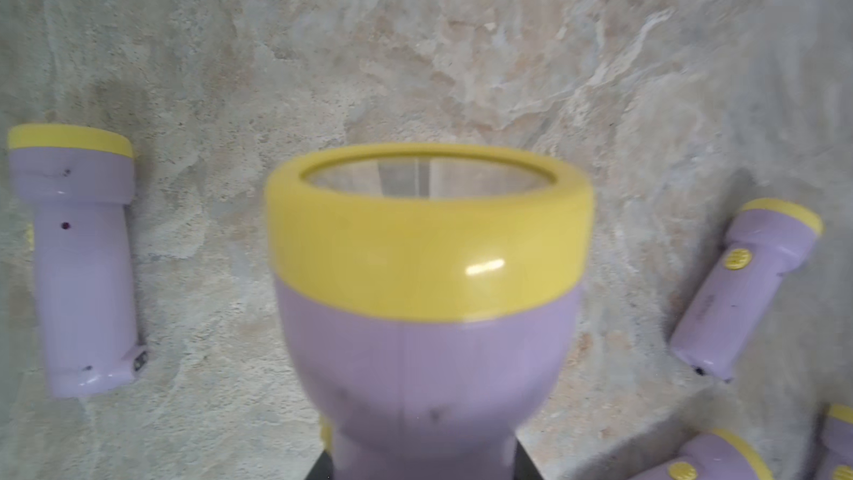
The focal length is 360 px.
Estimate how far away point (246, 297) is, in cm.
21.3
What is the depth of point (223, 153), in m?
0.212
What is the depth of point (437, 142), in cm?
23.5
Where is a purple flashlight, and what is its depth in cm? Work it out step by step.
Position in the image: (773, 233)
Opposite edges: (690, 365), (792, 203)
Apparent size = sqrt((792 - 690)**2 + (365 - 203)**2) = 191 px
Real size ~ 12.3 cm
Depth = focal length * real size / apparent size = 360 * 12.3 / 191 = 23.2 cm
